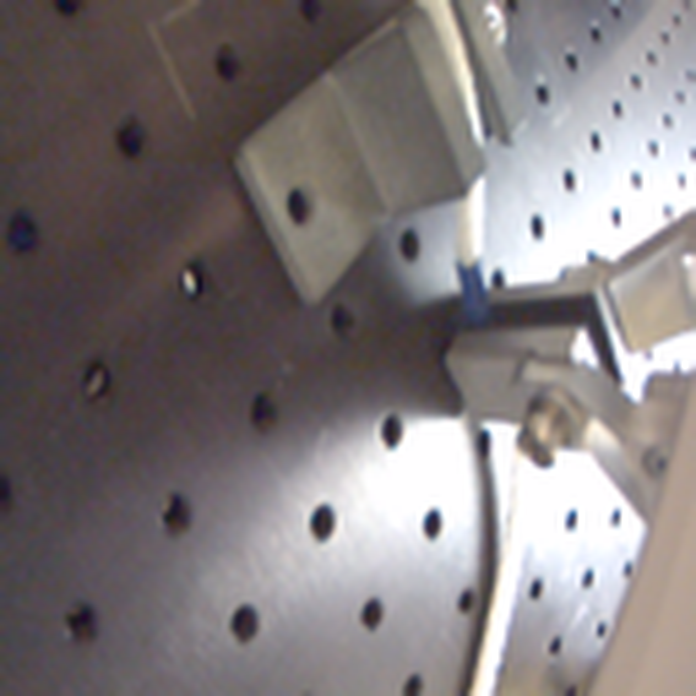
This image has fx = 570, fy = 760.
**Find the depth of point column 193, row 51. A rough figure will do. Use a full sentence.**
Point column 193, row 51 has a depth from the camera of 10 cm.

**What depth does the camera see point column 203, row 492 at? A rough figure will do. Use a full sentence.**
The distance from the camera to point column 203, row 492 is 11 cm.

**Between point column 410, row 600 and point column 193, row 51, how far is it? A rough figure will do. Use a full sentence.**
The actual distance between point column 193, row 51 and point column 410, row 600 is close to 11 cm.

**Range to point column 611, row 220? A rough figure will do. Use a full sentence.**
In this image, the depth of point column 611, row 220 is roughly 21 cm.

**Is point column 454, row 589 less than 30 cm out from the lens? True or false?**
True

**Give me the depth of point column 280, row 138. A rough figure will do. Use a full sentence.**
From the lens, point column 280, row 138 is about 11 cm away.

